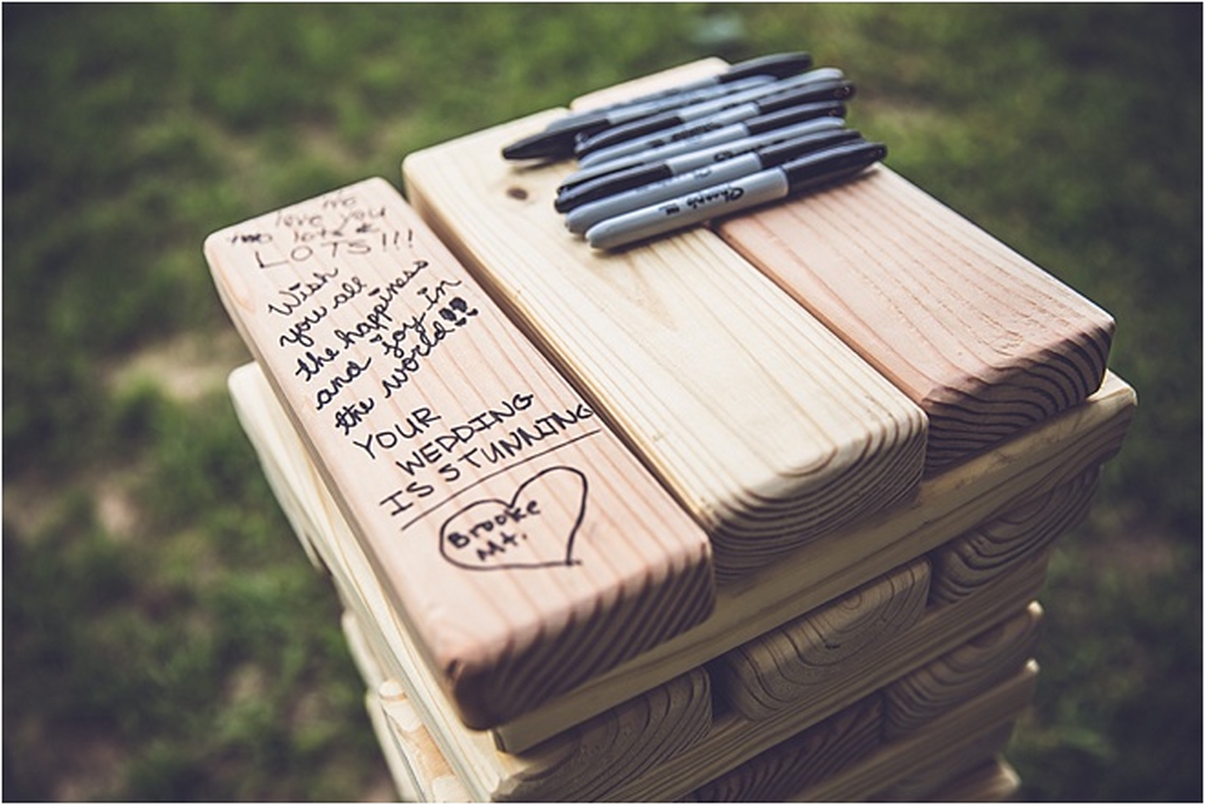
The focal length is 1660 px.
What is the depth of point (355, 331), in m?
0.62
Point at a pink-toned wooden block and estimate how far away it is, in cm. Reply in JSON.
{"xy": [932, 305], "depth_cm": 61.3}
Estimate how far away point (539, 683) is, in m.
0.53
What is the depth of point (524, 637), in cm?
52.3
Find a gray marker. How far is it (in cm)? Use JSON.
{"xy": [736, 194], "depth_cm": 66.2}
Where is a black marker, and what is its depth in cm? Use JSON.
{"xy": [652, 104], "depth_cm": 72.1}
